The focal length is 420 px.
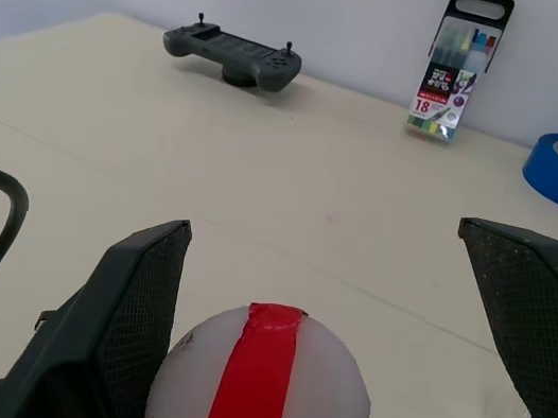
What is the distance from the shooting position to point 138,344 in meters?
0.072

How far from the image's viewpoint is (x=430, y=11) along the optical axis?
1.884 ft

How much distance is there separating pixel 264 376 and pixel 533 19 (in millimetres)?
628

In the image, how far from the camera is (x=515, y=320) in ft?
0.262

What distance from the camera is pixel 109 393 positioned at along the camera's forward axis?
2.46 inches

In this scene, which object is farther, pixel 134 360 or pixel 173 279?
pixel 173 279

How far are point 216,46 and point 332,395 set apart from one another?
0.604 m

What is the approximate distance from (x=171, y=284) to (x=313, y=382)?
0.038 metres

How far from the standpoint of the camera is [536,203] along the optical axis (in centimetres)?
49.2

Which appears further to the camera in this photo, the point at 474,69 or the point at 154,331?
the point at 474,69

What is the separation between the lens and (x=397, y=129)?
1.936ft

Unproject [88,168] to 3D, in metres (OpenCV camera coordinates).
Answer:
(-0.196, -0.042, 0.431)

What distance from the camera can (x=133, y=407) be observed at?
7.0 cm

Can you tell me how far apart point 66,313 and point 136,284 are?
0.011 m

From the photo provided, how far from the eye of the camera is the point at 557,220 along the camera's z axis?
1.546ft

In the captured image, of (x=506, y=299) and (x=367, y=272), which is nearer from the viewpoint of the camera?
(x=506, y=299)

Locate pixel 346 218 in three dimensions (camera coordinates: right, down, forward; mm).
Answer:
(69, 9, 423)
